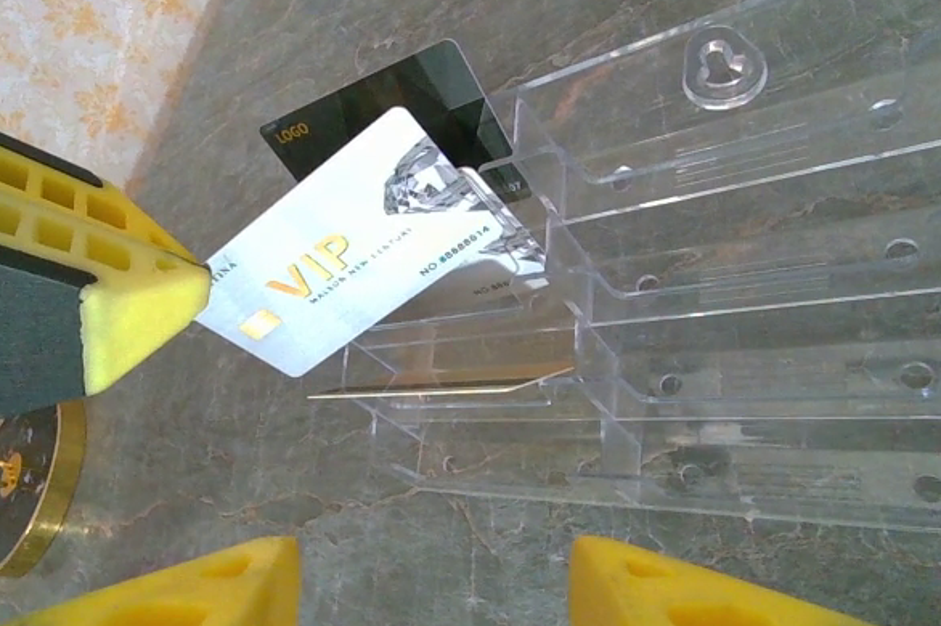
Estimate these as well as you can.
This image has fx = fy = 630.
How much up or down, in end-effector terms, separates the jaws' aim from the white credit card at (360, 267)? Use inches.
0.3 inches up
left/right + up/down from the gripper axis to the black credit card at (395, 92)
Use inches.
0.5 inches left and 2.2 inches up
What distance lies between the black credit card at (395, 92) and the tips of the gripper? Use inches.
5.5 inches
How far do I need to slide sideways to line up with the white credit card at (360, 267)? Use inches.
0.9 inches left
